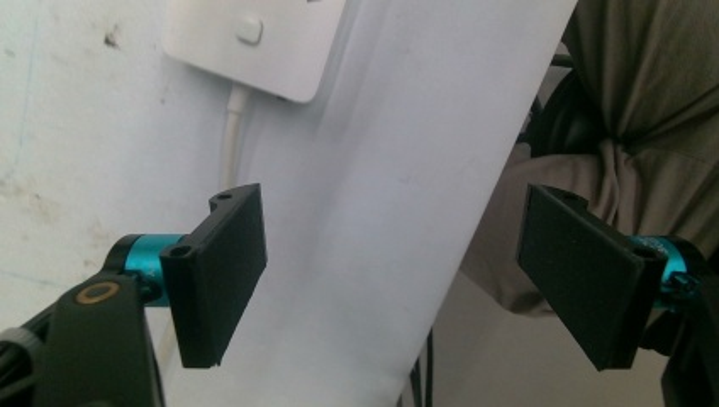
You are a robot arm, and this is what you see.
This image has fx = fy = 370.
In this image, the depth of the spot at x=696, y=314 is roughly 6.7 centimetres.
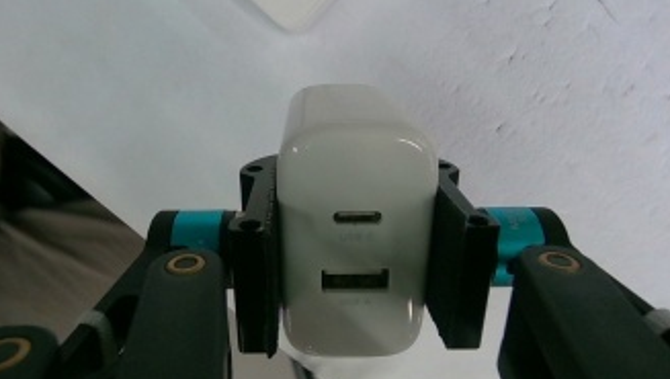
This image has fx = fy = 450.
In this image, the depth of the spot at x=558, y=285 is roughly 7.0 centimetres.
